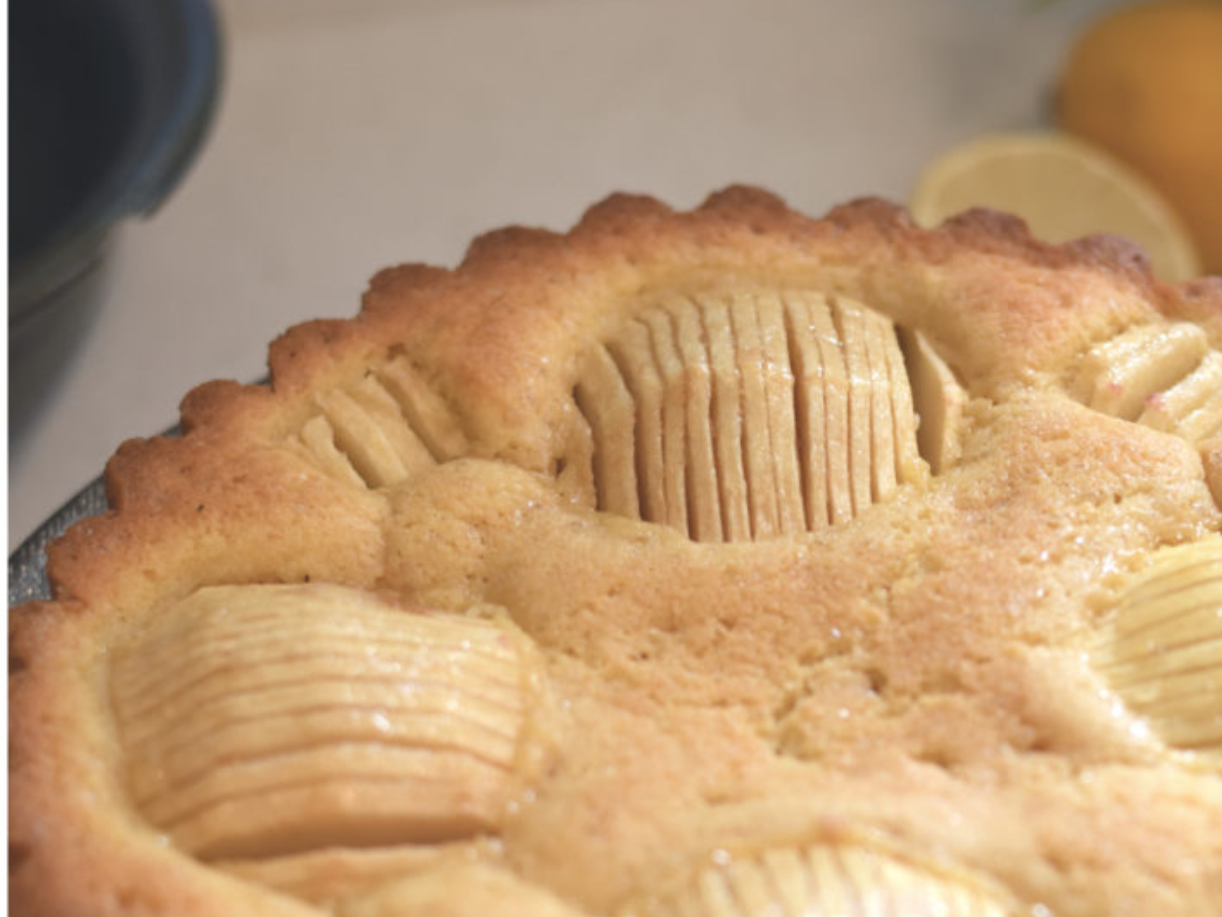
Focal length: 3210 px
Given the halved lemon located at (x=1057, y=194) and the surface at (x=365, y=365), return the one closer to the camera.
surface at (x=365, y=365)
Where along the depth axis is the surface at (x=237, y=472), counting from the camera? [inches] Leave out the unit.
20.4
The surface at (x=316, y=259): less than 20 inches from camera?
nope
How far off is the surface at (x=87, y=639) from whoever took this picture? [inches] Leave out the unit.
19.8
